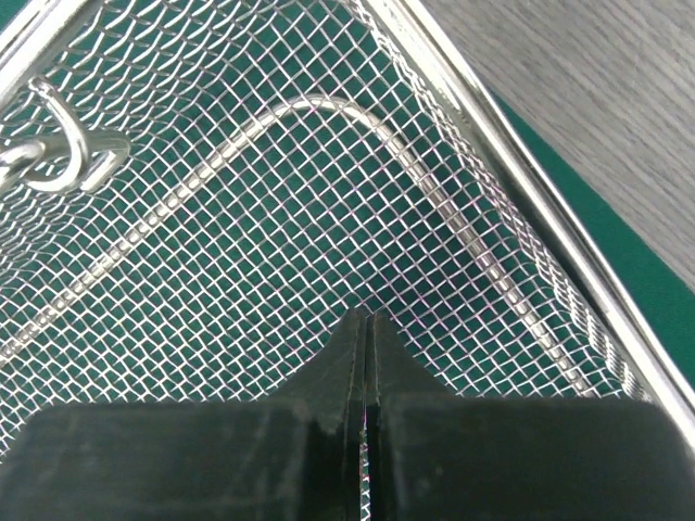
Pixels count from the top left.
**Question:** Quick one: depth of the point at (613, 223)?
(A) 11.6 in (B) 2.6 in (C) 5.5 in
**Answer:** C

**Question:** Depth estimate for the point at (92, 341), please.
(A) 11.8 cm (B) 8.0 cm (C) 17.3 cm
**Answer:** C

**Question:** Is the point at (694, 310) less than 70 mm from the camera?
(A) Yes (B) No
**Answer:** B

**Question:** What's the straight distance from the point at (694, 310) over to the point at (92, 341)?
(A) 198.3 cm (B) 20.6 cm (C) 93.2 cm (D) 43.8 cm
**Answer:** B

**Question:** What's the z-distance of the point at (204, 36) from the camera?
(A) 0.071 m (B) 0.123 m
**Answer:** B

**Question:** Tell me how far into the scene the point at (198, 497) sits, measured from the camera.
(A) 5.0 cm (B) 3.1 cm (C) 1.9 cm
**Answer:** B

